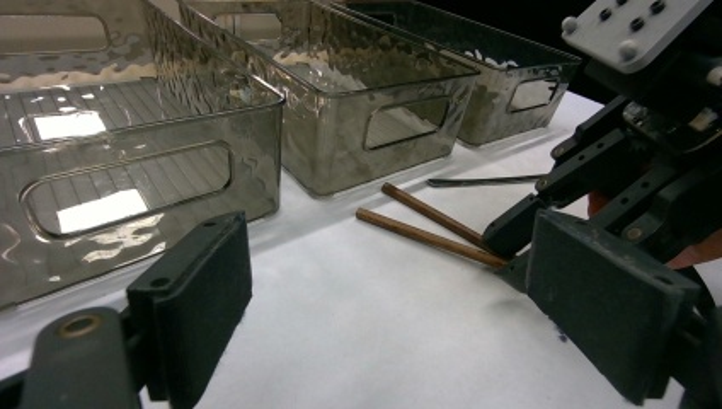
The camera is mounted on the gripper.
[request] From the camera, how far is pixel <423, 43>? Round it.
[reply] 0.35 m
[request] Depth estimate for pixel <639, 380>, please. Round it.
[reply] 0.07 m
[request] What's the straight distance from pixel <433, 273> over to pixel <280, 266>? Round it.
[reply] 0.09 m
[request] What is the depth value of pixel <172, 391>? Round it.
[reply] 0.07 m
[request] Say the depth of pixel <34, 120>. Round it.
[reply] 0.29 m
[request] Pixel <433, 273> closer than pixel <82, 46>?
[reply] yep
